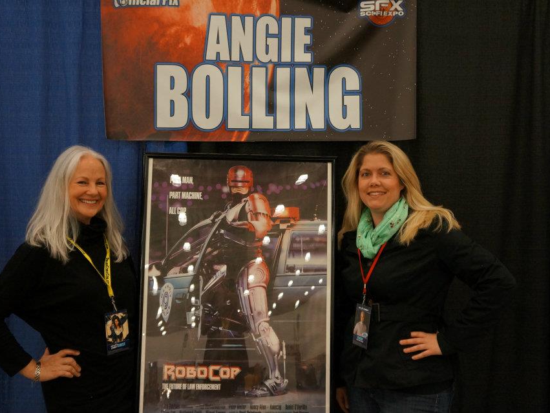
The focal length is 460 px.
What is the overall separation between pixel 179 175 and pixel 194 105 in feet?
1.44

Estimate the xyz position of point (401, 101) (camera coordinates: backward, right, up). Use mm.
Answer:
(-2229, 613, 506)

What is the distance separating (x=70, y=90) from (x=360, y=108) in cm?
141

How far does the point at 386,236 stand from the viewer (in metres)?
1.71

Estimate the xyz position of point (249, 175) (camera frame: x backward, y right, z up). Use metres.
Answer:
(-1.95, -0.11, 0.13)

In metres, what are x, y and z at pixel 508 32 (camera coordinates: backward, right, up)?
(-2.29, 1.15, 0.86)

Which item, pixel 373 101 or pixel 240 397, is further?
pixel 373 101

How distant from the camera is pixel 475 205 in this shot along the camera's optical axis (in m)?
2.30

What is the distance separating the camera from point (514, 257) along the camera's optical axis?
2308 millimetres

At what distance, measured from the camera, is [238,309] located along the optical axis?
190cm

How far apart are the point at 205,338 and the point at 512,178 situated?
1.69 m

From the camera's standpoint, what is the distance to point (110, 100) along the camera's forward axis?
217 centimetres

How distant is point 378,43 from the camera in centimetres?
223

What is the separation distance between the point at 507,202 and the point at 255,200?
1.30m

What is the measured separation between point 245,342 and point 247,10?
1.54 m

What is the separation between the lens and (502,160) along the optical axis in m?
2.30

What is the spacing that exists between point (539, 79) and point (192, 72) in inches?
66.5

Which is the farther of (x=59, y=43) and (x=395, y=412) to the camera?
(x=59, y=43)

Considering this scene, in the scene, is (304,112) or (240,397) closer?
(240,397)

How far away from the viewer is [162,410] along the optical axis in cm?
185

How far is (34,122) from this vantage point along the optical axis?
2.20 metres
